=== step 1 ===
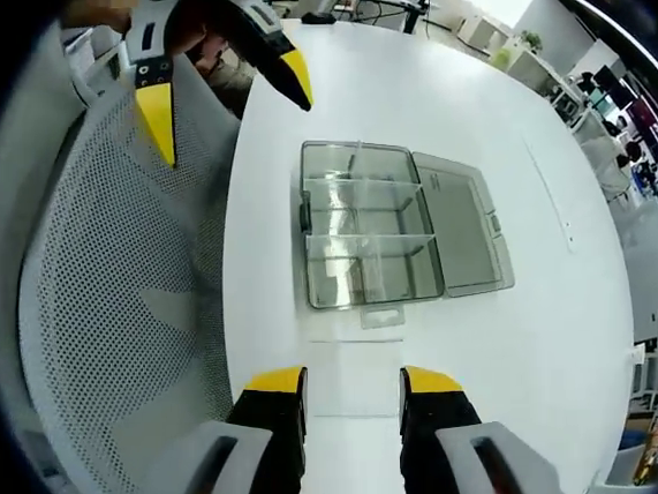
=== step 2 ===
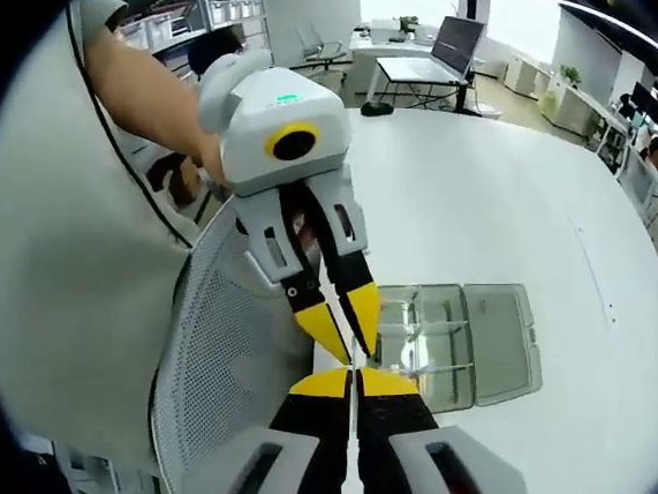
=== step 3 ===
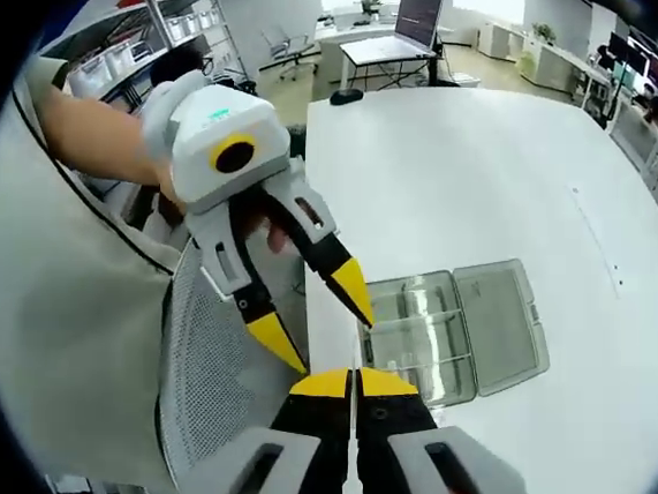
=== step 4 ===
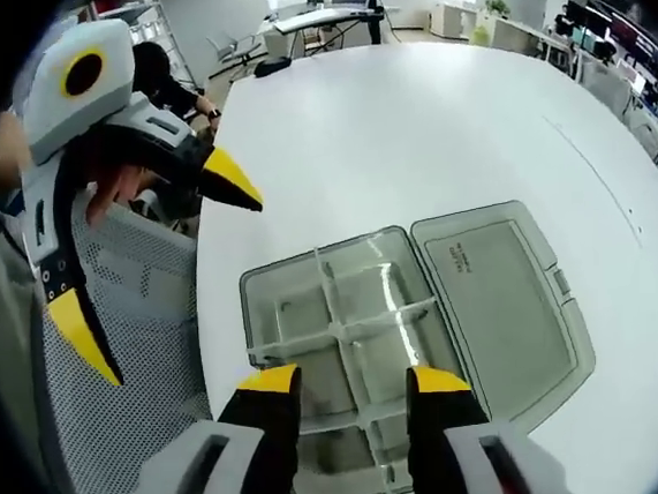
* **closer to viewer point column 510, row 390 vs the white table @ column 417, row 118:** point column 510, row 390
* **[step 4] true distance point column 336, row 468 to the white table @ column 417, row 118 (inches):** 15.5
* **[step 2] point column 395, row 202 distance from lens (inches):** 17.2
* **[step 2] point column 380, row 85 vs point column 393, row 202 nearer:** point column 393, row 202
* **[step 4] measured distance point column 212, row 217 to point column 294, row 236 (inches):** 4.5
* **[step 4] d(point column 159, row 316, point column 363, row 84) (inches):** 18.0
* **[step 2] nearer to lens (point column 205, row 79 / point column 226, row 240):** point column 205, row 79
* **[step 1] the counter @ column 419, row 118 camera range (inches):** 13.3
